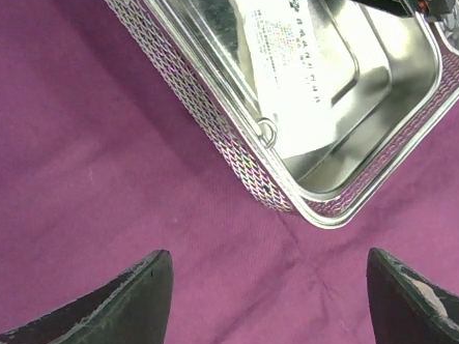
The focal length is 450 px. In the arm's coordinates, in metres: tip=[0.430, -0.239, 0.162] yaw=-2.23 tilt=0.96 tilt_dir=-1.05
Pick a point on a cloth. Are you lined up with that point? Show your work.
Cloth: pixel (26, 164)
Where the gripper would land if lowered vertically: (158, 228)
Offset right in the image ~ -0.071 m
Offset up in the image ~ 0.038 m
Image right, in the arm's axes = (cos(yaw), sin(yaw)) = (cos(-2.23), sin(-2.23)) = (-0.612, -0.790)
Image up, in the arm's axes = (-sin(yaw), cos(yaw)) = (0.790, -0.612)
Move = offset right * image right + offset up * image up = -0.071 * (-0.612, -0.790) + 0.038 * (0.790, -0.612) = (0.073, 0.033) m
Target = tip + move = (0.430, -0.239) + (0.073, 0.033) = (0.503, -0.206) m
Length of the move = sqrt(0.073**2 + 0.033**2) = 0.080 m
Lined up (within 0.02 m)? 0.080 >= 0.02, so no
